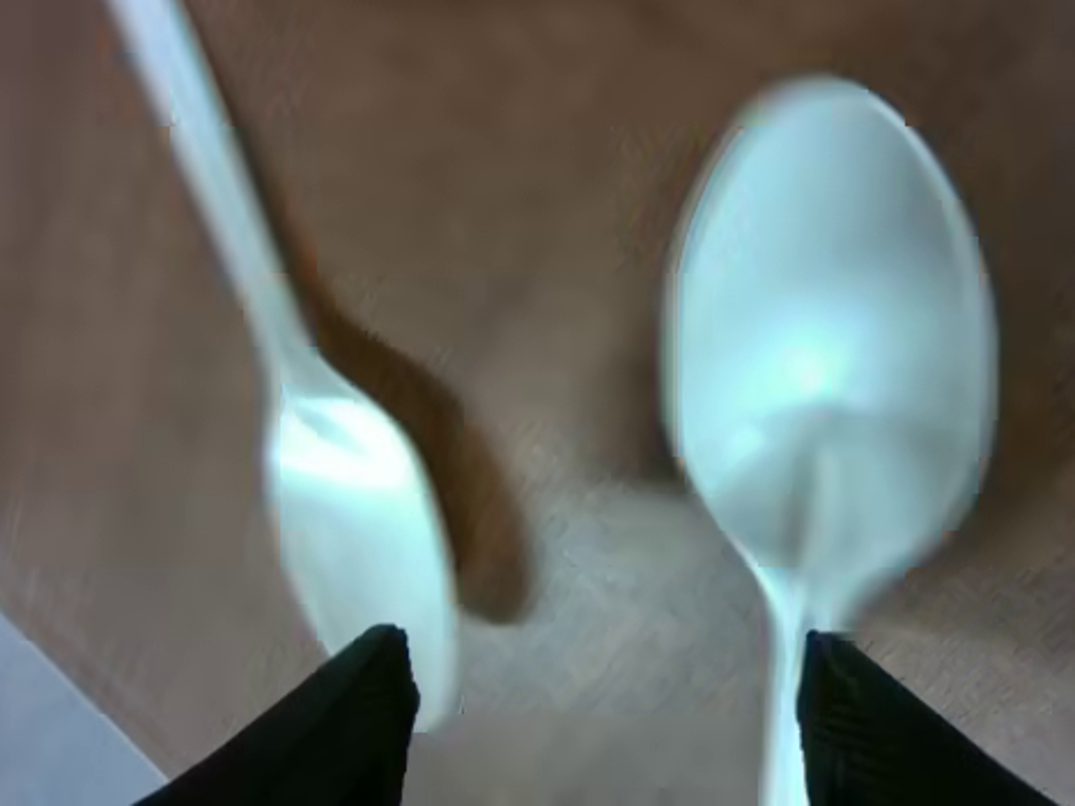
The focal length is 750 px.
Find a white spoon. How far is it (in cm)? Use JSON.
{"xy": [832, 382], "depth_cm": 9.2}
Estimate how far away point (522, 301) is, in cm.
11.7
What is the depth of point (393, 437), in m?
0.125
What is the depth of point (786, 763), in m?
0.119
